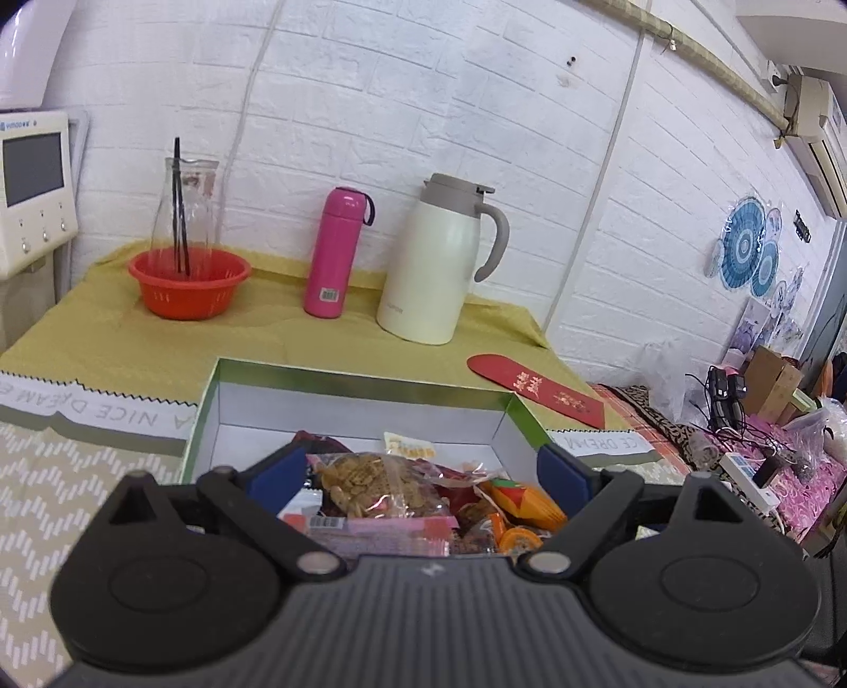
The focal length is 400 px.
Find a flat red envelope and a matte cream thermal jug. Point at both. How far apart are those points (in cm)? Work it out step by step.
Flat red envelope: at (535, 389), depth ≈ 57.6 cm
Matte cream thermal jug: at (434, 264), depth ≈ 57.3 cm
Gap across the image ≈ 23.7 cm
Depth gap = 57.6 - 57.3 = 0.3 cm
Total distance = √(gap across the image² + depth gap²) = √(23.7² + 0.3²) = 23.7 cm
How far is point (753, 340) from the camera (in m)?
1.17
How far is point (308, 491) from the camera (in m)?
0.23
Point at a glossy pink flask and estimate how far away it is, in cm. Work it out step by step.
Position in the image: (334, 251)
Opposite edges: (314, 246), (354, 259)
Apparent span = √((354 - 314)² + (259 - 246)²) = 42 px
Real span ≈ 6.3 cm
Distance = focal length · real span / apparent span = 400 · 6.3 / 42 = 60.0 cm
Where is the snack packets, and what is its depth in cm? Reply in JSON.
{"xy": [392, 492], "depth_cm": 23.4}
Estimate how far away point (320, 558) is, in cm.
6.0
